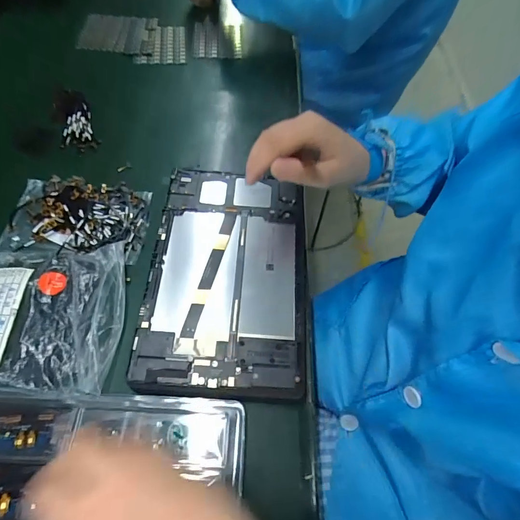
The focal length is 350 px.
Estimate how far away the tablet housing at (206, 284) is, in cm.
34.9
